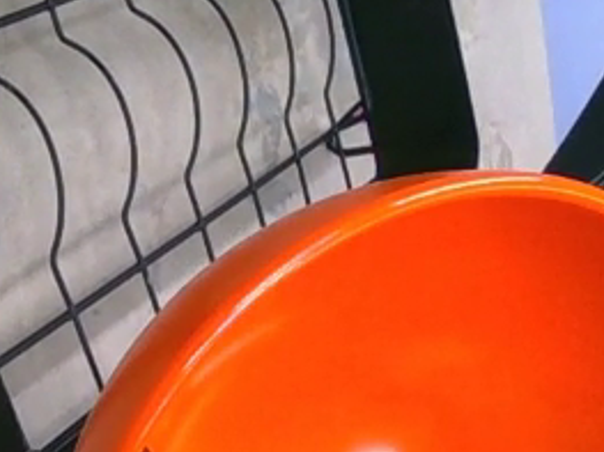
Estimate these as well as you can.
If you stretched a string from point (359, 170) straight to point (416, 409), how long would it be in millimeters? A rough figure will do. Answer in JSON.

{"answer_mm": 312}

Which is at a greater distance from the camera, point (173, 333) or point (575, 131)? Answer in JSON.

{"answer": "point (575, 131)"}

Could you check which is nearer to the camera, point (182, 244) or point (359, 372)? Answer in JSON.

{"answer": "point (359, 372)"}

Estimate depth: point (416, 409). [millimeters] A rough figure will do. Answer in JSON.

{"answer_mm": 174}

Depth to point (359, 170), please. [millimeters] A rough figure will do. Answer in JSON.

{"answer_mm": 481}

